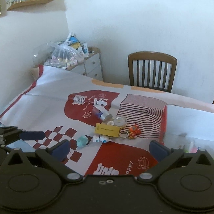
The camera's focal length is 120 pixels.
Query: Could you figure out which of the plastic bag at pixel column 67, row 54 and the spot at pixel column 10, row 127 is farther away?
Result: the plastic bag at pixel column 67, row 54
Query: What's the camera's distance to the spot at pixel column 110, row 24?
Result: 37.8 in
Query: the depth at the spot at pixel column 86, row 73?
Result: 41.6 in
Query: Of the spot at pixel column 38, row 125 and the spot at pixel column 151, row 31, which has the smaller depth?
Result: the spot at pixel column 38, row 125
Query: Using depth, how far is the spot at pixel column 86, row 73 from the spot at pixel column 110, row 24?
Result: 20.9 in
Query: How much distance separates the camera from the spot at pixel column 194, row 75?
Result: 36.1 in
